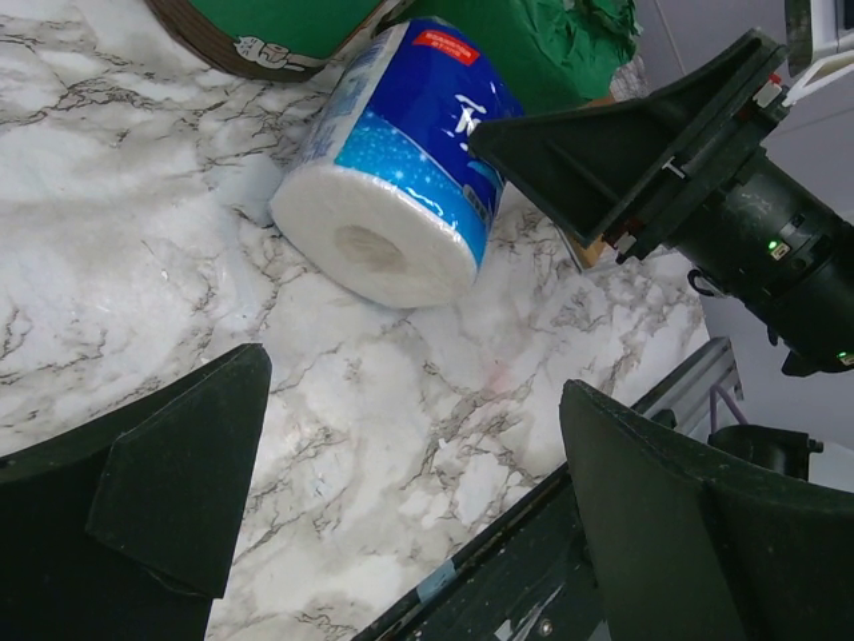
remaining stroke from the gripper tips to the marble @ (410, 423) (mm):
87
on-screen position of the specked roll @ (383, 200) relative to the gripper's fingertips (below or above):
above
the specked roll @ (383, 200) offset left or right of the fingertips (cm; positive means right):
-1.4
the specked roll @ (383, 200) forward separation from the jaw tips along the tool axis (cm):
10.8
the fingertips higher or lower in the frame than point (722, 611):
higher
